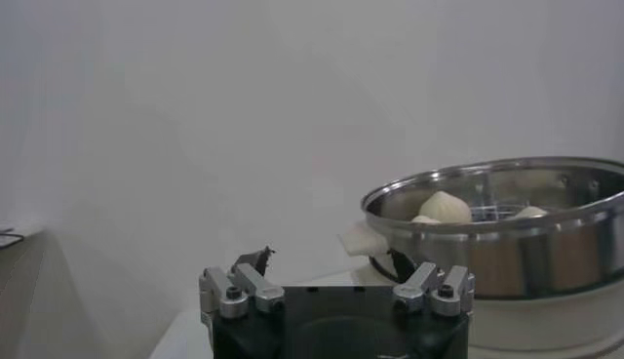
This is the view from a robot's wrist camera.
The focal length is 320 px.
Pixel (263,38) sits sixty-five centimetres from the camera.
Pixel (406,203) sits forty-nine centimetres from the camera.
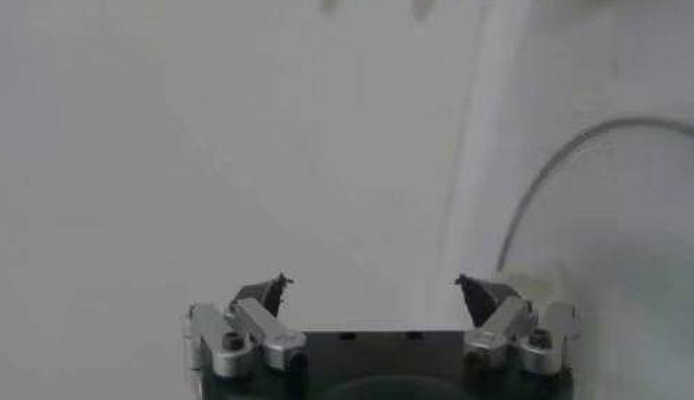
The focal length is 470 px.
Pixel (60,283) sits fifty-eight centimetres from the camera.
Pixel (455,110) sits fifty-nine centimetres from the camera.
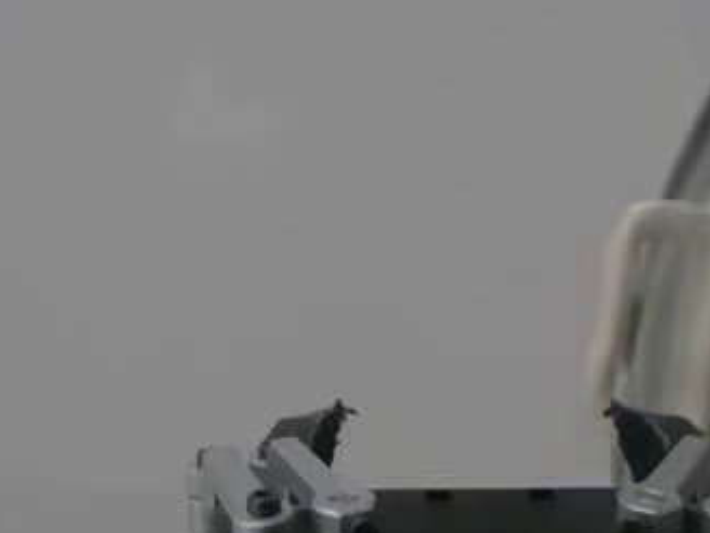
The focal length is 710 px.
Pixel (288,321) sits fifty-nine centimetres from the camera.
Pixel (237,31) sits sixty-one centimetres from the camera.
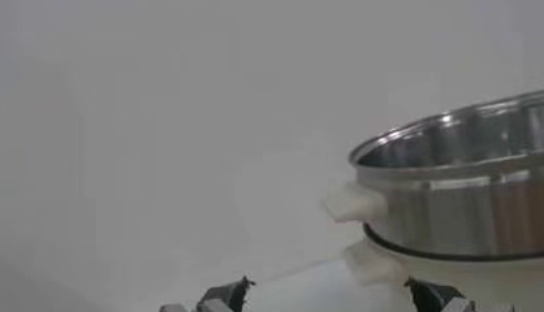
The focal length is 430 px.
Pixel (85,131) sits sixty-seven centimetres from the camera.
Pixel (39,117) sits sixty-six centimetres from the camera.
